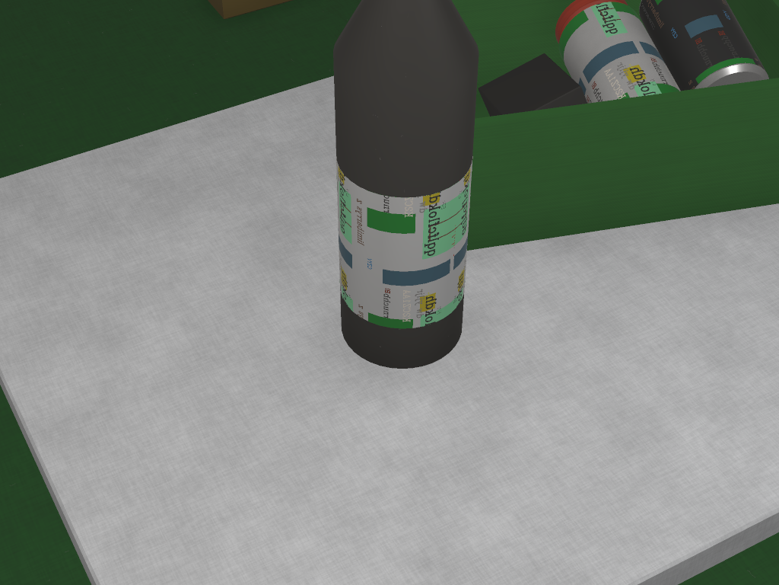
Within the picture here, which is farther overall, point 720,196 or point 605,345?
point 720,196

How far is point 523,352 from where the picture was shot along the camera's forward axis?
92.3 centimetres

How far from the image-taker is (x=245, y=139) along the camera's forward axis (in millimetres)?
1103

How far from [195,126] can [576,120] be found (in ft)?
1.150

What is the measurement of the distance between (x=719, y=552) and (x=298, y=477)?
0.890 ft

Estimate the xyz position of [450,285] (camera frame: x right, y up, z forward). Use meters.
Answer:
(0.041, 0.005, 0.874)

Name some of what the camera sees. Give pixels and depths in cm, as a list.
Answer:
- can (701, 43): 100.1 cm

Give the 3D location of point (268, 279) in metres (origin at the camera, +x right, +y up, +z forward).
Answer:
(-0.091, 0.010, 0.977)

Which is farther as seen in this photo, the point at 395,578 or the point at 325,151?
the point at 325,151

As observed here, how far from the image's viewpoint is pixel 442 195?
0.811 meters

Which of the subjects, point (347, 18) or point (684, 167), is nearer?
point (684, 167)

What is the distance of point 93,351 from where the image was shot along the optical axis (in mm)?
921

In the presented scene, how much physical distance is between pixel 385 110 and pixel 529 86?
0.308 m

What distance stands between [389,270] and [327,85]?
0.361m

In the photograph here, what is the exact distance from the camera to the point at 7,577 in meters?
1.522

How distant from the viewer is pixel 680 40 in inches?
39.95

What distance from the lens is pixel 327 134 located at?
110.8cm

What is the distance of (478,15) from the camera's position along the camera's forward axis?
42.90 inches
